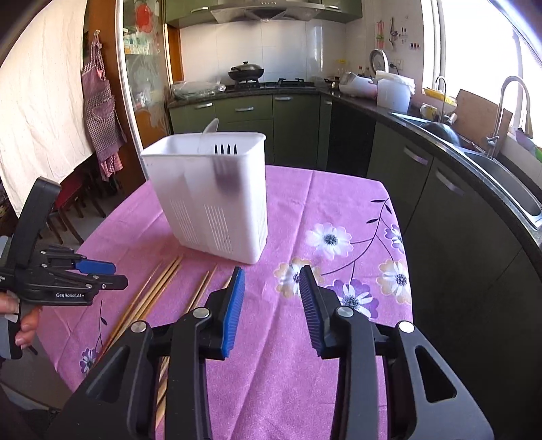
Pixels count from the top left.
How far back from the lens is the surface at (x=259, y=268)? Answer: 27.2 cm.
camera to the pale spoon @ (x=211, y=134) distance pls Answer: 22.6 cm.
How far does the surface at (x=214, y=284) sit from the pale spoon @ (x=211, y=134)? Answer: 18.7 cm.
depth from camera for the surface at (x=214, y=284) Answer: 25.5 cm.
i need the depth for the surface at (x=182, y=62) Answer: 154.1 cm.
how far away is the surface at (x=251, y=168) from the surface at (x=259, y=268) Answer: 14.1 cm.
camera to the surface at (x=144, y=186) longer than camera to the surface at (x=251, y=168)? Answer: Yep.
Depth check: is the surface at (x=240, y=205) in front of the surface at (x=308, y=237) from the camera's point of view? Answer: Yep.
